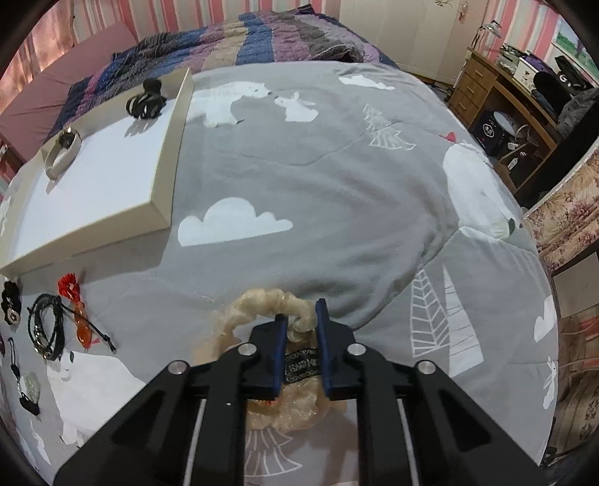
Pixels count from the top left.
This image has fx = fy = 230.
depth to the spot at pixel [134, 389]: 10.2cm
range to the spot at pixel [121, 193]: 16.4cm
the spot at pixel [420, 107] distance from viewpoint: 23.6cm
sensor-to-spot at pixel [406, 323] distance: 13.1cm
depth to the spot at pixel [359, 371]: 7.0cm
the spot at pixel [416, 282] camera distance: 14.3cm
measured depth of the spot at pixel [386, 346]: 12.5cm
